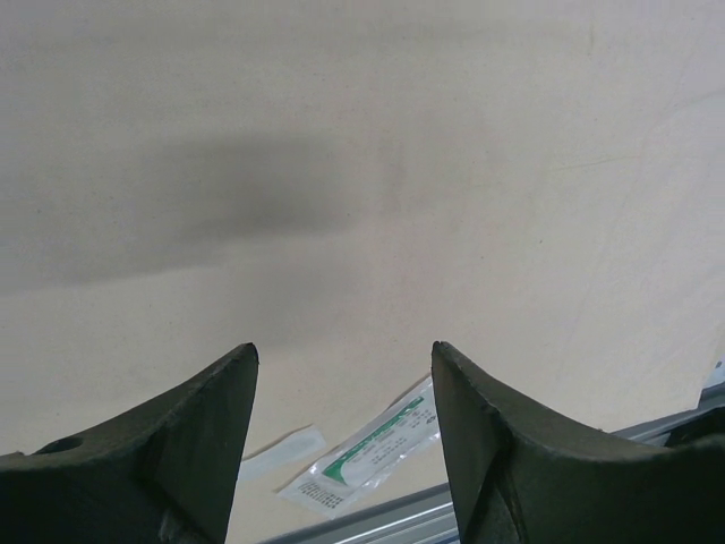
distance camera the point at x=659, y=399
Tell me briefly.
37.3 cm from the camera.
does the camera sit more than 30 cm from the point at x=424, y=90
nope
How far apart, point to point, are the point at x=100, y=345 and the point at x=659, y=399? Tell me briefly.
Around 41.5 cm, point to point.
